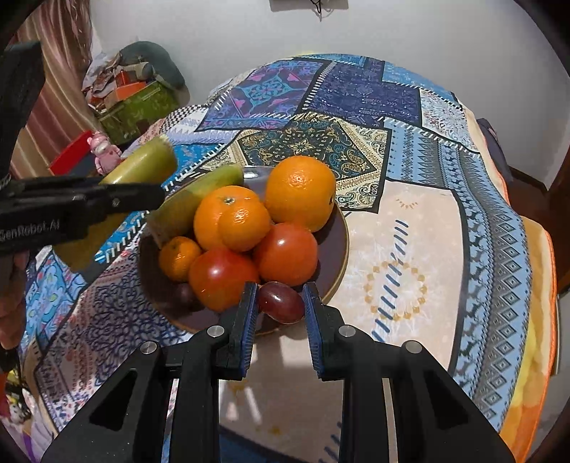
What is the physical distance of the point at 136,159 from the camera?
12.3 cm

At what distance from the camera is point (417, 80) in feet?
1.142

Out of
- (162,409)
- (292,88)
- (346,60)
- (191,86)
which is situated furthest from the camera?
(191,86)

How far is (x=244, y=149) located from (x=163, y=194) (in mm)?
199

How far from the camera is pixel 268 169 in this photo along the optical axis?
24.8 cm

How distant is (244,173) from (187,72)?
1504 millimetres

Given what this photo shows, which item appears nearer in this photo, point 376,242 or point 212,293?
point 212,293

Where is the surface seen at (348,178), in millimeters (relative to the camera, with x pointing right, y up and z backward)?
(78, 65, -260)

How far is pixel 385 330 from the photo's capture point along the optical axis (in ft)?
0.454

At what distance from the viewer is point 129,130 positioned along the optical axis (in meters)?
1.086

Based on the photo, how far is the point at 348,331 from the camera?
76mm

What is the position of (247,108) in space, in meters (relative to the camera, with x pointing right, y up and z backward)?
(-0.072, 0.243, -0.385)

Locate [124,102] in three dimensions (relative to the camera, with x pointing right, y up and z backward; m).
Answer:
(-0.957, 0.794, -0.903)

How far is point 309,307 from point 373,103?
15.05 inches

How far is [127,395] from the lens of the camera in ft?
0.137

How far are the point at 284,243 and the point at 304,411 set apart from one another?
0.382 feet

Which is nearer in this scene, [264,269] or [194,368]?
[194,368]

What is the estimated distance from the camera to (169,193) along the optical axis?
0.254 m

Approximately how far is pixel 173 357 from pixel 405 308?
0.155 m

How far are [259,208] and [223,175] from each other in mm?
97

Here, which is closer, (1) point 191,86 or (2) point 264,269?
(2) point 264,269

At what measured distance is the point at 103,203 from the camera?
84 millimetres

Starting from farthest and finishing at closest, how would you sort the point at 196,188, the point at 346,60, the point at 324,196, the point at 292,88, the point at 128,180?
the point at 346,60 → the point at 292,88 → the point at 196,188 → the point at 324,196 → the point at 128,180
